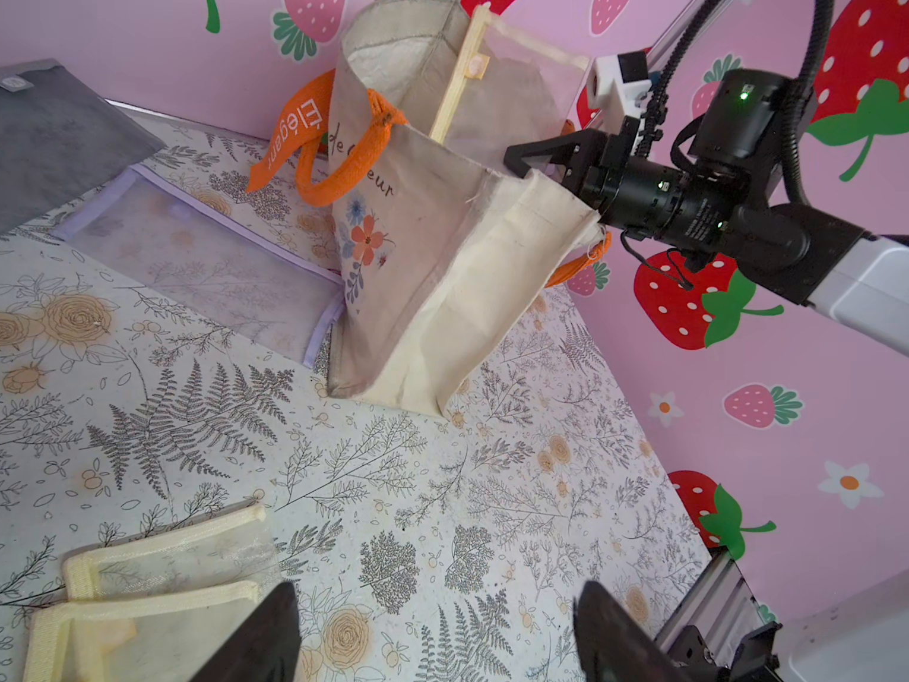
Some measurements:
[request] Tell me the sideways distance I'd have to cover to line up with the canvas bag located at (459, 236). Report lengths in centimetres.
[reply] right 1cm
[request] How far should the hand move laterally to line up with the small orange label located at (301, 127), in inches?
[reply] left 5in
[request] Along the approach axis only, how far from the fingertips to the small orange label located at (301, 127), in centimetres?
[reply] 37cm
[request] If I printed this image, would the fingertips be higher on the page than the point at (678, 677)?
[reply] yes
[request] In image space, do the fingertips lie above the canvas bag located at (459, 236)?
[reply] no
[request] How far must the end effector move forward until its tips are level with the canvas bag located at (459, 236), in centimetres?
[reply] 23cm
